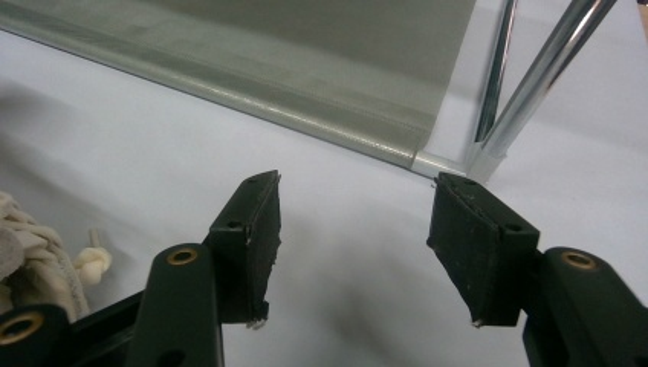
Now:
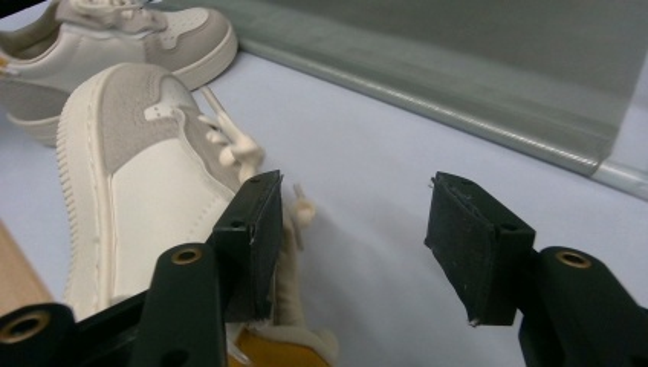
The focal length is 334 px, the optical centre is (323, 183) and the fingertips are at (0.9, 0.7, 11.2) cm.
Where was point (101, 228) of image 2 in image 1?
out of view
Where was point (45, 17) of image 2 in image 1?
out of view
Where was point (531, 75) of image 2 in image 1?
[363, 67]
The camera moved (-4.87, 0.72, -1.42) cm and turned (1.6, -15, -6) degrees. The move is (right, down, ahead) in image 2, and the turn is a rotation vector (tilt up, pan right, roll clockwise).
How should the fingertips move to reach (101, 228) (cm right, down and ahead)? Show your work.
Match in image 1: out of view, so can't triangulate
Depth ≈ 9.4 cm
Right of the camera = (x - centre x) · depth / focal length = (101 - 323) · 9.4 / 334 = -6.2 cm
Down from the camera = (y - centre y) · depth / focal length = (228 - 183) · 9.4 / 334 = 1.3 cm
Offset = (right, down, depth) - fingertips = (-6.2, 1.3, 9.4) - (0.9, 0.7, 11.2) = (-7.1, 0.6, -1.8) cm
Would closing now pinch that exact spot? no
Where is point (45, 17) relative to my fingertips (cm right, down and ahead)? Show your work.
Match in image 1: out of view, so can't triangulate
Depth ≈ 21.7 cm
Right of the camera ≈ -18.3 cm
Down from the camera ≈ -10.9 cm
Offset = (right, down, depth) - fingertips = (-18.3, -10.9, 21.7) - (0.9, 0.7, 11.2) = (-19.2, -11.6, 10.5) cm
Would closing now pinch that exact spot? no
